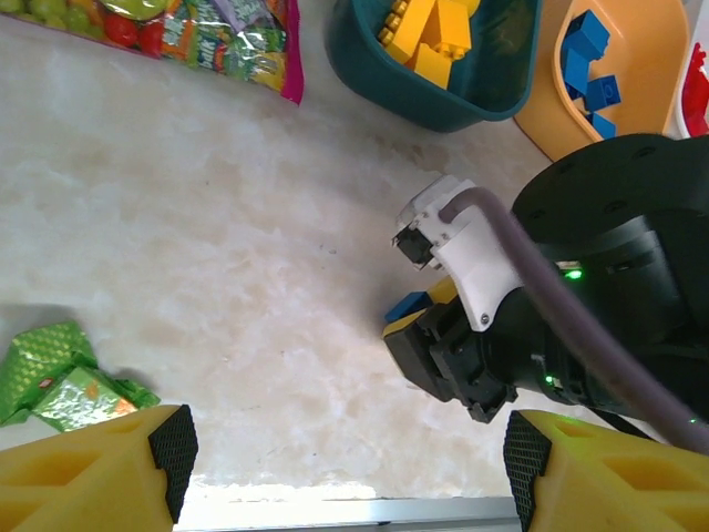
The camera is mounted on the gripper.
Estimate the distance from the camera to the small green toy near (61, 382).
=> 223 millimetres
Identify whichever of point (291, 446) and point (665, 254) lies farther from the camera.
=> Point (291, 446)
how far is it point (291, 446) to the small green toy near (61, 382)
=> 146 millimetres
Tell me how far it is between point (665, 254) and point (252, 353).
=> 233 millimetres
